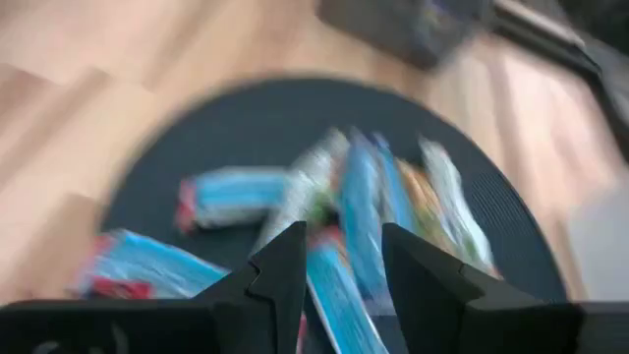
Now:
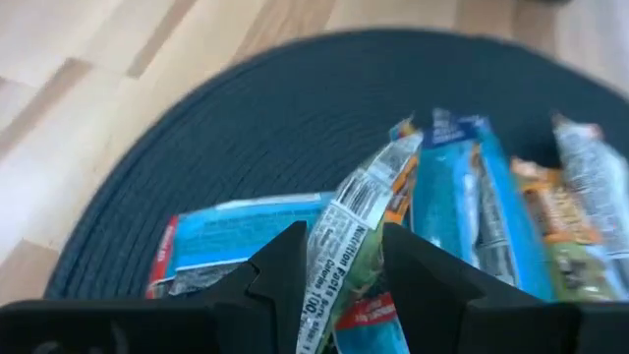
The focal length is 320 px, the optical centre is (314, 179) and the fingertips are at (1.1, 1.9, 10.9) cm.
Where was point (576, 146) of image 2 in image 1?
[433, 159]
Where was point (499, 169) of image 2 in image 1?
[390, 168]
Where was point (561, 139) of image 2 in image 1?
[426, 154]
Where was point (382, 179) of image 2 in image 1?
[325, 163]
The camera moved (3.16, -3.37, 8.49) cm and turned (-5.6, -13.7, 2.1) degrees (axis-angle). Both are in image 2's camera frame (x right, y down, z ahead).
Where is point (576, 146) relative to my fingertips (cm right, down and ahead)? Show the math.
Same point in image 1: (433, 159)
Lens distortion: small
Without the rotation = (433, 159) rotated by (5.6, 13.7, -2.1) degrees = (531, 116)
Parallax in x = 531 - 576 = -45 px
Pixels from centre = 531 - 314 = 217 px
Depth = (focal length * move right - pixels from centre * move ahead) / parallax = (320 * 3.16 - 217 * 8.49) / (-45) = (1011.2 - 1842.33) / (-45) = -831.13 / (-45) = 18.5 cm
Right of the camera: about 15.3 cm
Down from the camera: about -2.0 cm
From the fingertips = (right, down, depth) - fingertips = (15.3, -2.0, 18.5) - (1.1, 1.9, 10.9) = (14.2, -3.9, 7.6) cm
Would closing now pinch that exact spot? no
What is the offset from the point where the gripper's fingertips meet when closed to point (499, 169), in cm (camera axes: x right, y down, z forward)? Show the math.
Same point in image 1: (390, 168)
Lens distortion: small
Without the rotation = (390, 168) rotated by (5.6, 13.7, -2.1) degrees = (478, 129)
Parallax in y = 129 - 169 = -40 px
Pixels from centre = 129 - 179 = -50 px
Depth = (focal length * move down - pixels from centre * move ahead) / parallax = (320 * (-3.37) - (-50) * 8.49) / (-40) = (-1078.4 - (-424.5)) / (-40) = -653.9 / (-40) = 16.3 cm
Right of the camera = (x - centre x) * depth / focal length = (499 - 314) * 16.3 / 320 = 9.4 cm
Down from the camera = (y - centre y) * depth / focal length = (169 - 179) * 16.3 / 320 = -0.5 cm
From the fingertips = (right, down, depth) - fingertips = (9.4, -0.5, 16.3) - (1.1, 1.9, 10.9) = (8.3, -2.4, 5.4) cm
Would closing now pinch that exact spot? no
